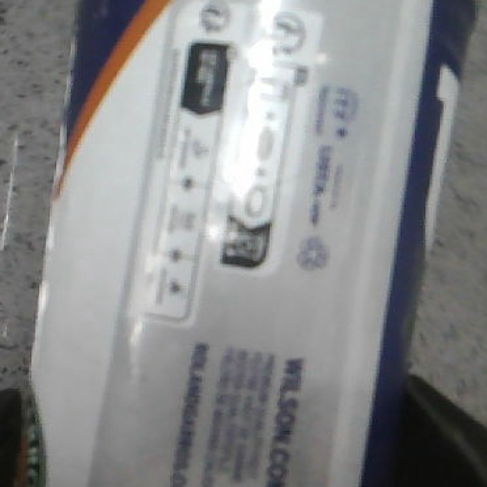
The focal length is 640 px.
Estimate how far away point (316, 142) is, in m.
0.084
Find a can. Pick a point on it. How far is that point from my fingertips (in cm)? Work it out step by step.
Where the fingertips would meet: pixel (211, 431), depth: about 11.7 cm
Can: pixel (261, 111), depth: about 8.3 cm
Forward = object depth - fingertip depth = 8.3 - 11.7 = -3.4 cm
Right of the fingertips: about 0.6 cm
Down from the fingertips: about -5.0 cm
Total distance = sqrt(forward^2 + right^2 + down^2) = sqrt((-3.4)^2 + 0.6^2 + (-5.0)^2) = 6.1 cm
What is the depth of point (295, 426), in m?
0.085
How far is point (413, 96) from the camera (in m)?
0.089
